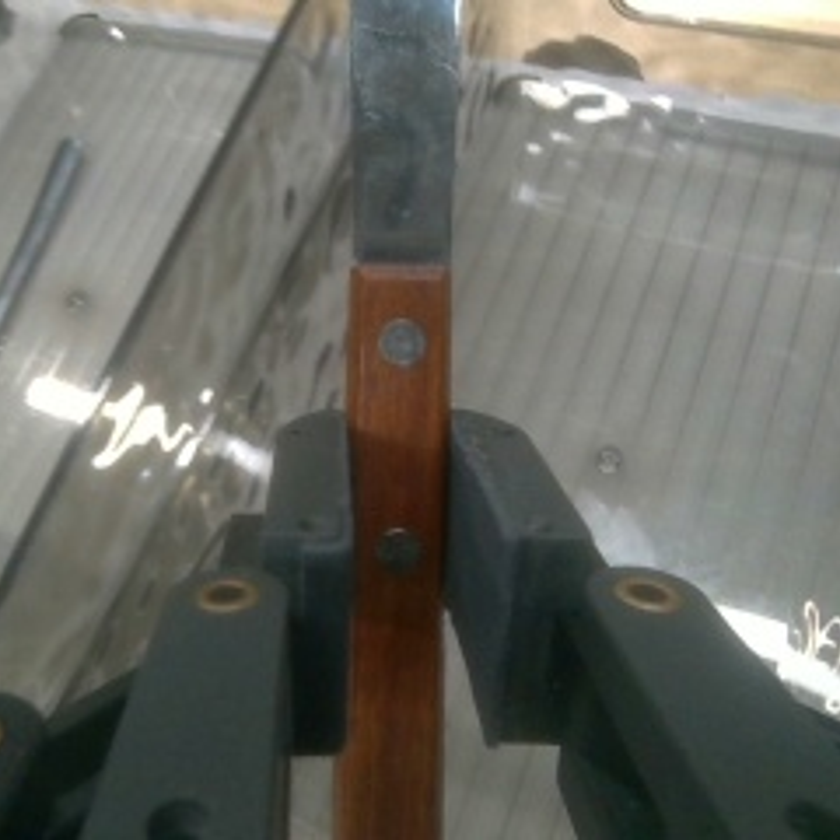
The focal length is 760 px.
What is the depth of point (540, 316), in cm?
22.8
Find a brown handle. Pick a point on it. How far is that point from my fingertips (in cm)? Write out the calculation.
Where the fingertips would meet: pixel (388, 464), depth ≈ 11.2 cm
Brown handle: pixel (397, 435), depth ≈ 8.6 cm
Ahead = object depth - fingertip depth = 8.6 - 11.2 = -2.6 cm
Right of the fingertips ≈ -0.1 cm
Down from the fingertips ≈ -0.5 cm
Straight-line distance = √(ahead² + right² + down²) = √((-2.6)² + (-0.1)² + (-0.5)²) = 2.6 cm
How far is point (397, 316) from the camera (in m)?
0.08
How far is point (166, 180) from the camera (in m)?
0.28
